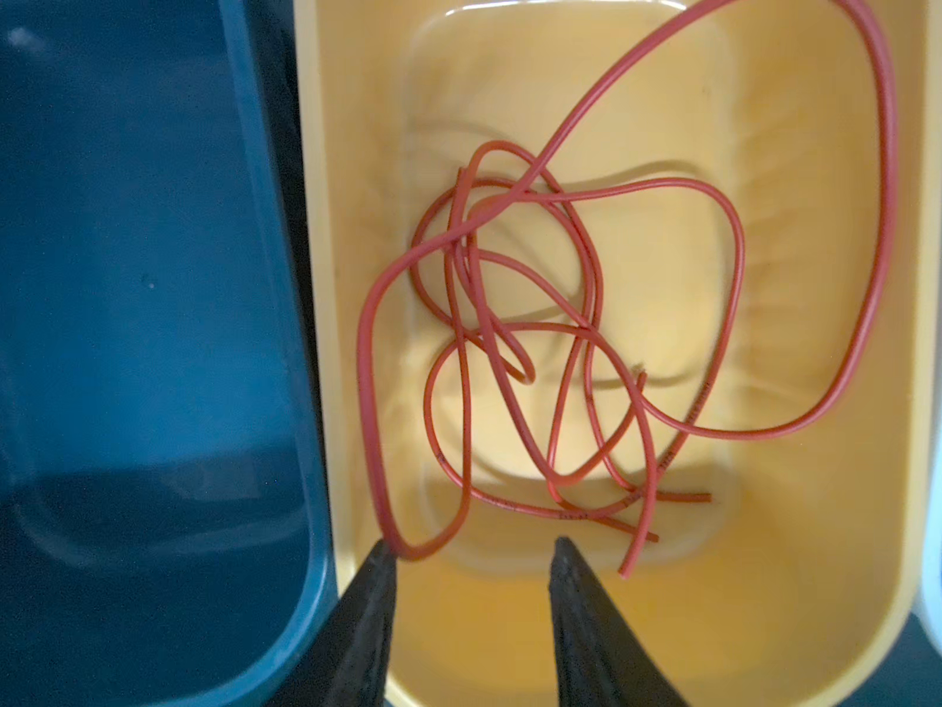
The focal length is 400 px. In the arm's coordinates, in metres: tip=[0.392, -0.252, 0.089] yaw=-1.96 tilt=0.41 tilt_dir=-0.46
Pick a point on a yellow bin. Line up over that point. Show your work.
Yellow bin: at (324, 304)
Going straight down, the gripper lands at: (468, 460)
Offset right in the image ≈ -0.036 m
Offset up in the image ≈ 0.060 m
Image right, in the arm's axes = (cos(yaw), sin(yaw)) = (cos(-1.96), sin(-1.96)) = (-0.379, -0.925)
Image up, in the arm's axes = (-sin(yaw), cos(yaw)) = (0.925, -0.379)
Move = offset right × image right + offset up × image up = -0.036 × (-0.379, -0.925) + 0.060 × (0.925, -0.379) = (0.069, 0.011) m
Target = tip + move = (0.392, -0.252) + (0.069, 0.011) = (0.461, -0.241) m
Distance to move = √(0.069² + 0.011²) = 0.070 m
Lined up before moving (within 0.02 m)? 0.070 ≥ 0.02, so no
